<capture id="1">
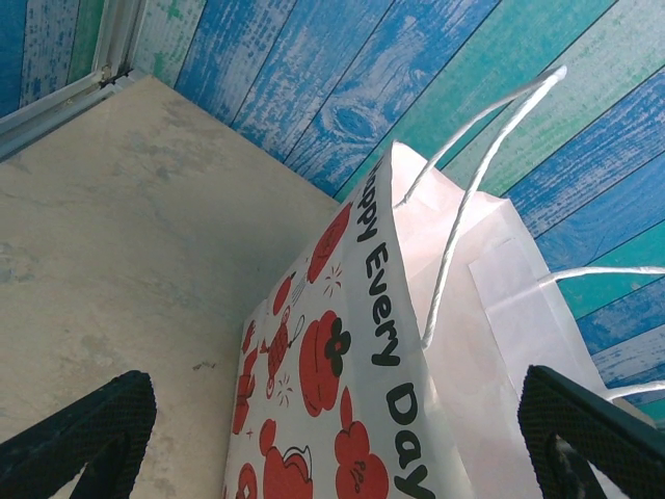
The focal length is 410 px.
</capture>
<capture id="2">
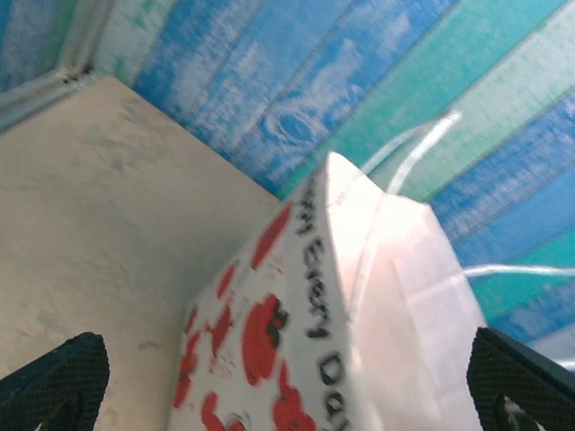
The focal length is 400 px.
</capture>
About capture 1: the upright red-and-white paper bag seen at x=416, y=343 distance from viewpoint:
16.3 cm.
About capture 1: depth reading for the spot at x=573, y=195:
57.0 cm.
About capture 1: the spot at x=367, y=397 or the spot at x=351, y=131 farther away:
The spot at x=351, y=131.
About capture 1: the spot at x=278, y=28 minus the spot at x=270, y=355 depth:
20.8 cm.
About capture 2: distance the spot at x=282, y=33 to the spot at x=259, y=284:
39.1 cm.
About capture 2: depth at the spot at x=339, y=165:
28.7 cm.
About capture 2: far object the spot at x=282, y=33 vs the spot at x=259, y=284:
The spot at x=282, y=33.
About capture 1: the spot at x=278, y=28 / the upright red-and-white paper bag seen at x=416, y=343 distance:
48.1 cm.
